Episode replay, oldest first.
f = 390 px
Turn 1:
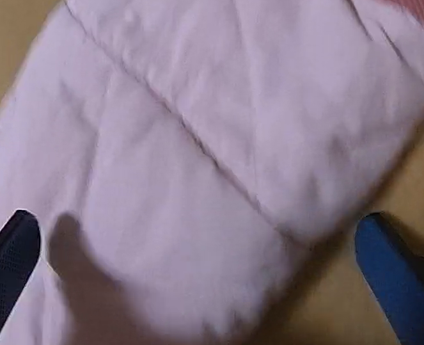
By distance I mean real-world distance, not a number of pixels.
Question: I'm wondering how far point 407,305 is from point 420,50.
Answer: roughly 62 millimeters

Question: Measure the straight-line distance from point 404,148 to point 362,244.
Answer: roughly 26 millimeters

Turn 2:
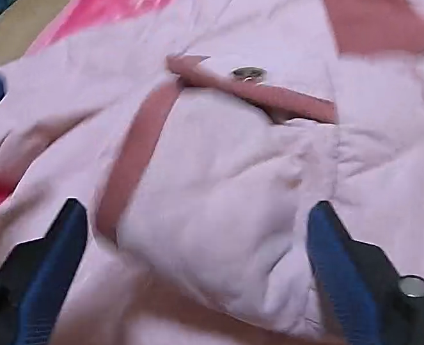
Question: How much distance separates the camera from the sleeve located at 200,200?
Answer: roughly 131 millimeters

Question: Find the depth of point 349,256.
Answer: roughly 92 millimeters

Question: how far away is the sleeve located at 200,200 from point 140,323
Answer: roughly 76 millimeters

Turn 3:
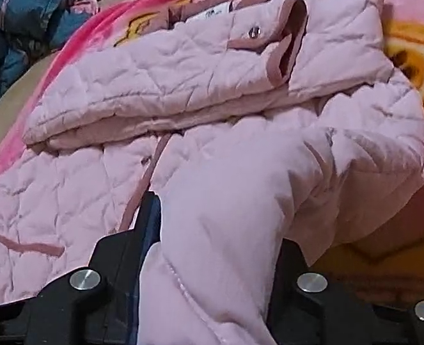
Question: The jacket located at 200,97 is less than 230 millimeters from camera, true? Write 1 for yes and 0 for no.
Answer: 0

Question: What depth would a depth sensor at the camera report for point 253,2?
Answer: roughly 530 millimeters

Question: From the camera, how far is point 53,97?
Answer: roughly 567 millimeters

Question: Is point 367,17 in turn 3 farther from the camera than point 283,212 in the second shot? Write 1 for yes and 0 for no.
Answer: 1

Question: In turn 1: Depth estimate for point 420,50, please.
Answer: roughly 87 millimeters

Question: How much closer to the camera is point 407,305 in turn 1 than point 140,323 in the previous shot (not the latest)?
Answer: 93 millimeters

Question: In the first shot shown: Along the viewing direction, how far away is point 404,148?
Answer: roughly 92 millimeters

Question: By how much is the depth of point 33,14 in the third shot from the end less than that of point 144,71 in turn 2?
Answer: 104 millimeters

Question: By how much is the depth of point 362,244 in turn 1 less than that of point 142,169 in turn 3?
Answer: 324 millimeters

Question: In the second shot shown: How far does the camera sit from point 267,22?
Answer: roughly 282 millimeters

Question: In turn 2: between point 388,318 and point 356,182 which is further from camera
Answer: point 356,182

